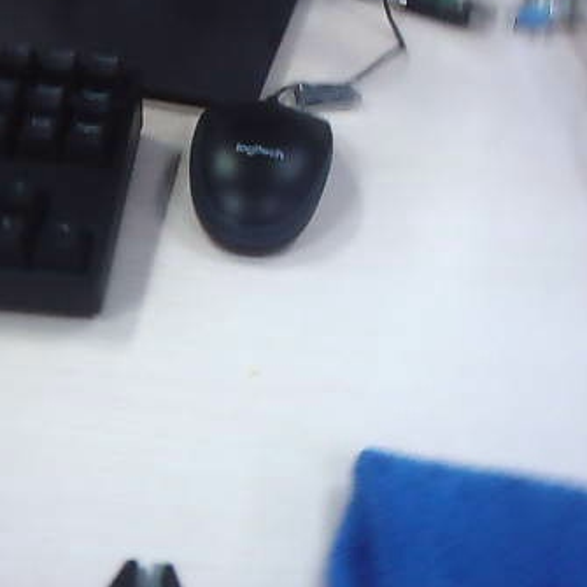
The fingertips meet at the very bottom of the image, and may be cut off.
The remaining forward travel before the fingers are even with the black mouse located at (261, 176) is 9.2 in.
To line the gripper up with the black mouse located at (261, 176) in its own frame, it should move 0.9 in to the right and 1.9 in down.
